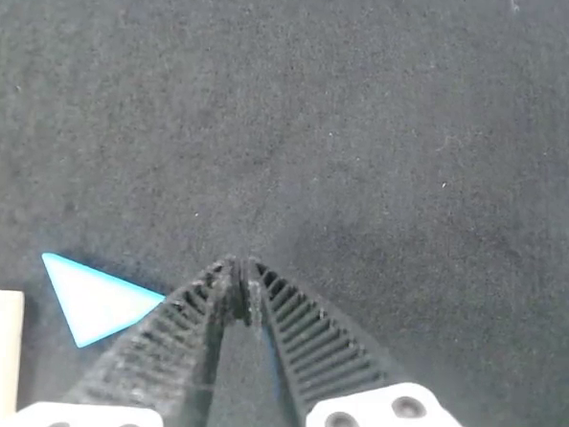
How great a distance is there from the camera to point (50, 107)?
0.16 metres

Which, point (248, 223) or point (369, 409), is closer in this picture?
point (369, 409)

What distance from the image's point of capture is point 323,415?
7.6 centimetres

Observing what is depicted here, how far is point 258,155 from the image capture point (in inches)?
6.50

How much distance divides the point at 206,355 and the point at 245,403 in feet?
0.21

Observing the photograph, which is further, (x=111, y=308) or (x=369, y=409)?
(x=111, y=308)

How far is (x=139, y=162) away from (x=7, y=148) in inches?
1.88

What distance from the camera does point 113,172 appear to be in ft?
0.53

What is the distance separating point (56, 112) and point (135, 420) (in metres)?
0.13

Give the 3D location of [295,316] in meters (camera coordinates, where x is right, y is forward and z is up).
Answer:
(0.003, 0.105, -0.025)

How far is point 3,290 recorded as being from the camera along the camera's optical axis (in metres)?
0.15

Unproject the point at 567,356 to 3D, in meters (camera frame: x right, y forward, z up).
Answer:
(0.106, 0.159, -0.054)

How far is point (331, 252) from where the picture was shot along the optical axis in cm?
16.1

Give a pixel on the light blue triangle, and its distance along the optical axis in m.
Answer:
(100, 298), 0.150 m

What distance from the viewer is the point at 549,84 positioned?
176mm

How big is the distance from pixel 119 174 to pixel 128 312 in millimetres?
50

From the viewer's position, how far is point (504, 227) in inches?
6.52
